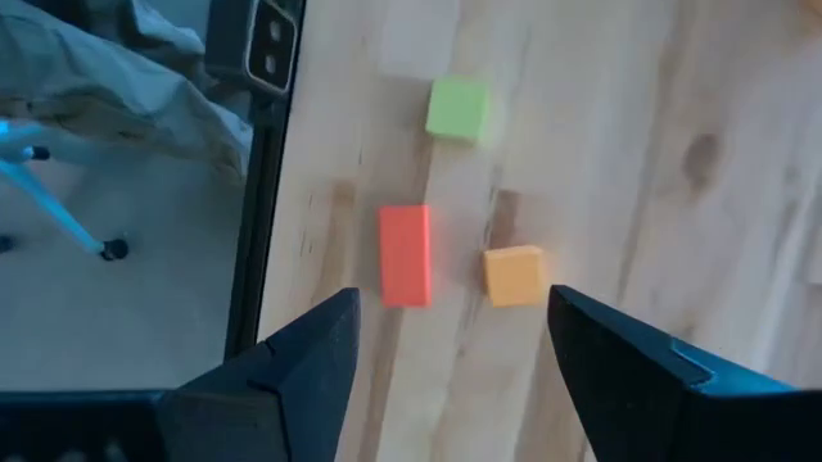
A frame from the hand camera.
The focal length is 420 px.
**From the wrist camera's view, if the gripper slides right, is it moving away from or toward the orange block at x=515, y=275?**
toward

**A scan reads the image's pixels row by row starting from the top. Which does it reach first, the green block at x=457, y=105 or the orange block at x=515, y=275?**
the green block

